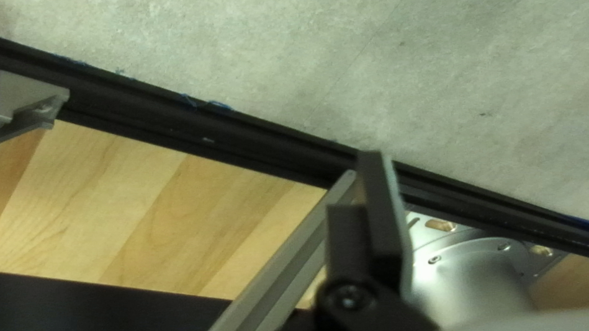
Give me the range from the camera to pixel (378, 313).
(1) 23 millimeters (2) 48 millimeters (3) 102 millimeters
(3) 102 millimeters
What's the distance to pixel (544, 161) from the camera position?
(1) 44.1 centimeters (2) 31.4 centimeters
(1) 44.1 centimeters
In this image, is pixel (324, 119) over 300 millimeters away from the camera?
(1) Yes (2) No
(1) Yes
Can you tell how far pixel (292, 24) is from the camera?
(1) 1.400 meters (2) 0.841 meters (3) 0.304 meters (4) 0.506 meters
(3) 0.304 meters
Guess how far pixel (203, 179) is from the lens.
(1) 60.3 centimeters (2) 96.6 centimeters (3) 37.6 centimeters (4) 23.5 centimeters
(3) 37.6 centimeters
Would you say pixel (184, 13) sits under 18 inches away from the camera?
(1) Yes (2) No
(1) Yes
